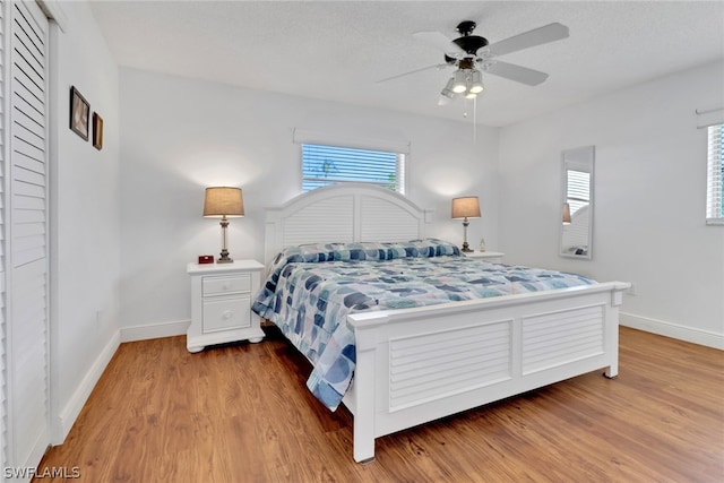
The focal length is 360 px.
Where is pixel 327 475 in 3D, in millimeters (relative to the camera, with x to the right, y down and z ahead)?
(-142, 964, 1471)

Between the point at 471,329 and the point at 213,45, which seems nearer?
the point at 471,329

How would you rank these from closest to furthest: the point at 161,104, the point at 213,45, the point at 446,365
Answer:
the point at 446,365 < the point at 213,45 < the point at 161,104

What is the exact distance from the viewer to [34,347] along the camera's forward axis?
4.85 feet

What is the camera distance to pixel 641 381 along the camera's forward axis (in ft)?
7.63

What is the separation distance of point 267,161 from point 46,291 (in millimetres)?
2282

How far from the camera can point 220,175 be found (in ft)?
11.2

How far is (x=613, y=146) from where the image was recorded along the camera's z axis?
3.64m

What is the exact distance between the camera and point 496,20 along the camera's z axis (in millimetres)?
2312

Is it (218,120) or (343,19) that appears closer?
(343,19)

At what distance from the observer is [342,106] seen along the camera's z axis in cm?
391

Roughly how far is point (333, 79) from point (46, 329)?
109 inches

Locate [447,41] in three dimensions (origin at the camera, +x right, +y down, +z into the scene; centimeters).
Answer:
(49, -114, 204)

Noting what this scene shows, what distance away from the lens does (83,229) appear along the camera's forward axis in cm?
209

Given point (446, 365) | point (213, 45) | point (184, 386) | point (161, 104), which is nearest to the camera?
point (446, 365)

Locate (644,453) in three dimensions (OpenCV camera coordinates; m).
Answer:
(1.27, 0.95, 1.61)

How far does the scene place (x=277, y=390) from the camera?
222 cm

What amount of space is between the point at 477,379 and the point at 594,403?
0.79 meters

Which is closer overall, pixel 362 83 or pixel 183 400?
pixel 183 400

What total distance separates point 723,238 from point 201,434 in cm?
401

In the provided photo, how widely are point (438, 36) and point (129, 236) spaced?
9.52 ft

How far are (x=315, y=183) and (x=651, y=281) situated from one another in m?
3.41

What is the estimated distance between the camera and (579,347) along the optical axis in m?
2.23
